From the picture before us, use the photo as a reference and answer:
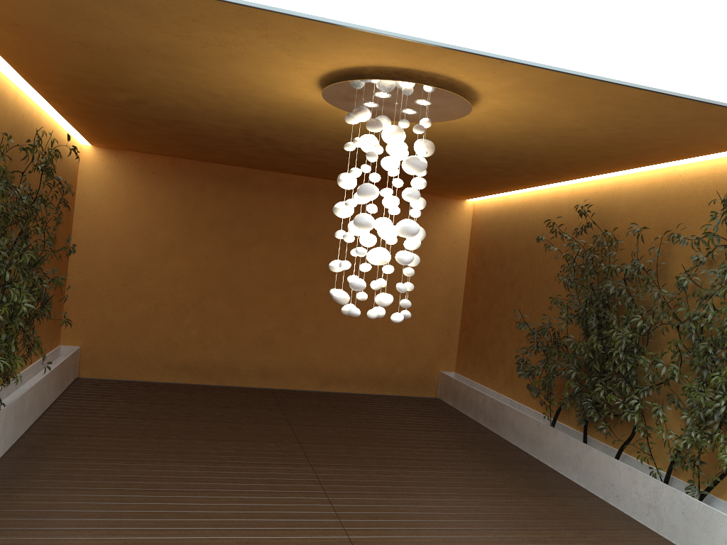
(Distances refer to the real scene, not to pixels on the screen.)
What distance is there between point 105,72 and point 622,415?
15.8ft

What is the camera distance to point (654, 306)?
533 cm

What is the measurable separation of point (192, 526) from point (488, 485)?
2.70 meters

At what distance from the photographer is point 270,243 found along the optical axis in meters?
8.73

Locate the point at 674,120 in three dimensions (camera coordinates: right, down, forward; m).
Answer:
(2.04, -1.00, 4.14)

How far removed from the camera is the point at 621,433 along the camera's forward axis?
5.79 meters

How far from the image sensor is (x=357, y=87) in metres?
3.93

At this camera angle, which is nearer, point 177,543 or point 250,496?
point 177,543

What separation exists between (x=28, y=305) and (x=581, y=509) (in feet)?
14.8

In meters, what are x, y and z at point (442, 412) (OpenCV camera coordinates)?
(1.06, 1.87, 8.39)

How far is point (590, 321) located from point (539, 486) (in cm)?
159

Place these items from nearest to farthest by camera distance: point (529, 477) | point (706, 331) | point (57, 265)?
point (706, 331)
point (529, 477)
point (57, 265)

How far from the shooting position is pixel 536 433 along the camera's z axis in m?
6.71

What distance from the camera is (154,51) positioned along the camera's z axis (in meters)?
3.88

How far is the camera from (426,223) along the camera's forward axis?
9301 mm

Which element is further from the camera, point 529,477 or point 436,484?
point 529,477

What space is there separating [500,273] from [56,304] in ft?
18.4

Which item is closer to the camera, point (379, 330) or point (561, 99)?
point (561, 99)

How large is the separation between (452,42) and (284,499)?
343 cm

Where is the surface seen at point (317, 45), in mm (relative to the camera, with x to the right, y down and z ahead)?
(-251, -1245, 3445)

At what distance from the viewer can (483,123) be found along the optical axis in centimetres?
477

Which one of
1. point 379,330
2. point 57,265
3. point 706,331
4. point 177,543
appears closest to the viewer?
point 177,543

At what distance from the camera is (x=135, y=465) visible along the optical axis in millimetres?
5116
